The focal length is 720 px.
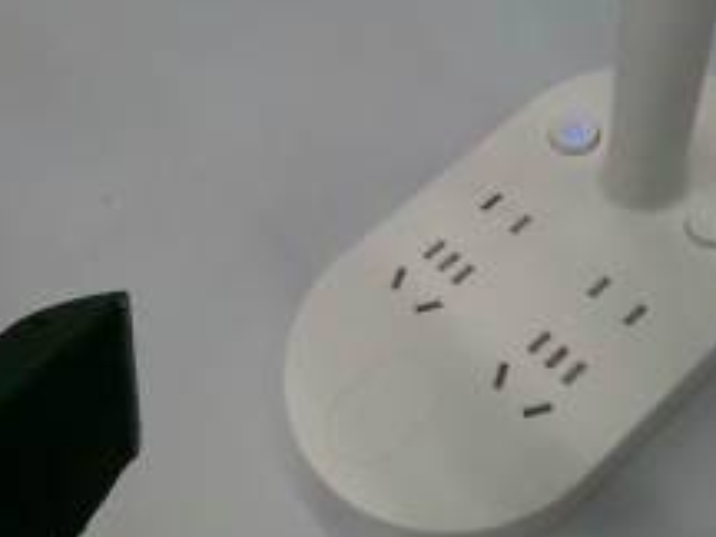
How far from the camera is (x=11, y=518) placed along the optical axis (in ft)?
0.231

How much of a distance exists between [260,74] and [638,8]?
0.203 m

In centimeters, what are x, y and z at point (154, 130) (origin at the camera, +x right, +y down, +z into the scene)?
(-8.9, -6.1, 32.2)

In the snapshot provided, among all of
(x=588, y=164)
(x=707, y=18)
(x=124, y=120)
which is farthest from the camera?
(x=124, y=120)

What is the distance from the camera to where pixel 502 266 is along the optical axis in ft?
0.689

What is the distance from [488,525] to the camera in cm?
17.6

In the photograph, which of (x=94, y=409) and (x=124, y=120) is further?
(x=124, y=120)

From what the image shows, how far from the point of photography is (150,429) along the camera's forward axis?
9.77 inches

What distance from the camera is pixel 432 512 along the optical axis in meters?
0.181

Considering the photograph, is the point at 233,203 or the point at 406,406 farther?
the point at 233,203

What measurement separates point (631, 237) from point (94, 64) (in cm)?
27.2

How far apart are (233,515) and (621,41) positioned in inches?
6.86

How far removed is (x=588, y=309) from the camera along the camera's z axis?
197 mm

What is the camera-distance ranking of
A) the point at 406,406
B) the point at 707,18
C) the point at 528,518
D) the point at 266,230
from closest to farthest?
1. the point at 707,18
2. the point at 528,518
3. the point at 406,406
4. the point at 266,230

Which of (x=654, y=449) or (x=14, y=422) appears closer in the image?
(x=14, y=422)

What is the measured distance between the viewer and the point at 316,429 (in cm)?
20.0

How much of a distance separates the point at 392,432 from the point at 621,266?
3.13 inches

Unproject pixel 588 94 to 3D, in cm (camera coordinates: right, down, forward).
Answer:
(7.7, -5.8, 23.4)

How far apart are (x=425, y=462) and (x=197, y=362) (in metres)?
0.102

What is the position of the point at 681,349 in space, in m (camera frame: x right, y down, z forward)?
(0.085, 0.021, 0.185)

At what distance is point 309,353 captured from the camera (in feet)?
0.695

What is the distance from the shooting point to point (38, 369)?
0.245ft

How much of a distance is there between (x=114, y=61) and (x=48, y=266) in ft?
0.376
